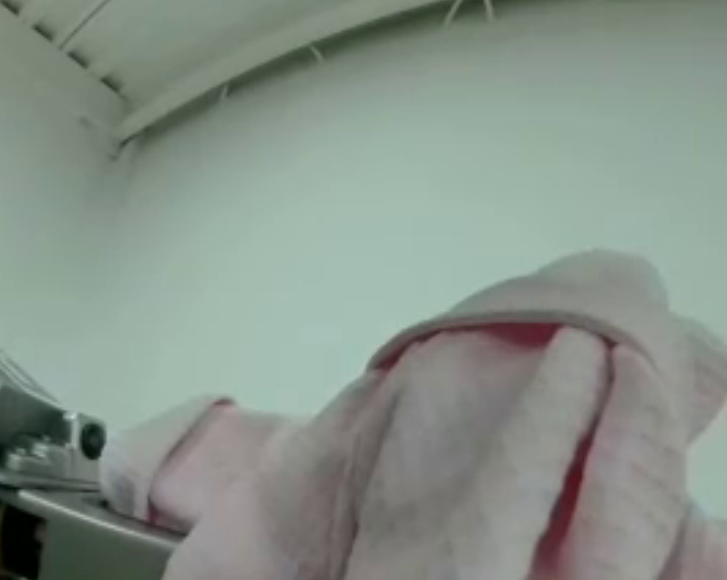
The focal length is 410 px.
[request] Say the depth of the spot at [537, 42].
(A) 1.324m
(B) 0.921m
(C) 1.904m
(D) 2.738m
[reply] (A) 1.324m
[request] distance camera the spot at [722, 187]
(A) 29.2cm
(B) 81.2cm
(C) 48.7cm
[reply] (B) 81.2cm
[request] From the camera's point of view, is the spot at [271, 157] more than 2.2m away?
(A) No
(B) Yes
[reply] (A) No
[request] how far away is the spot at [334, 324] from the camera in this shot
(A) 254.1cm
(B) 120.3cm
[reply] (B) 120.3cm
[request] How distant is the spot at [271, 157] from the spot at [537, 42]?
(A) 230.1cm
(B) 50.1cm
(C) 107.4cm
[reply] (C) 107.4cm
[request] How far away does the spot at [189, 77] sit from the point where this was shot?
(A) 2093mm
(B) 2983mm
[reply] (A) 2093mm
